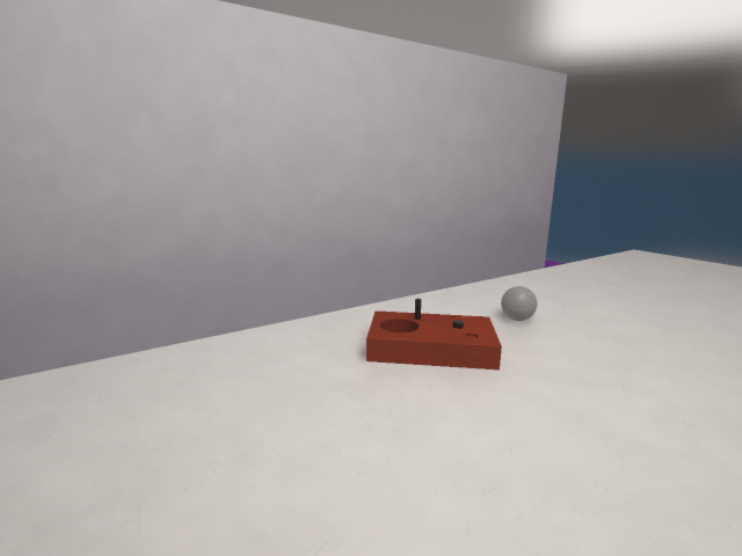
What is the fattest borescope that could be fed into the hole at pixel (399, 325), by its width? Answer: about 5.4 cm
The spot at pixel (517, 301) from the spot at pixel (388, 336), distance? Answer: about 25.2 cm
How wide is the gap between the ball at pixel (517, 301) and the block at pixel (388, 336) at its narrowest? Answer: about 7.8 cm
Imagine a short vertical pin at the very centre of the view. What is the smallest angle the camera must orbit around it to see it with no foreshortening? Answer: about 15 degrees
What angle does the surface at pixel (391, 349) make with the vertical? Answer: about 0 degrees
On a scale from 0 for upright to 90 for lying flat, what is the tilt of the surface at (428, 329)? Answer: about 90 degrees
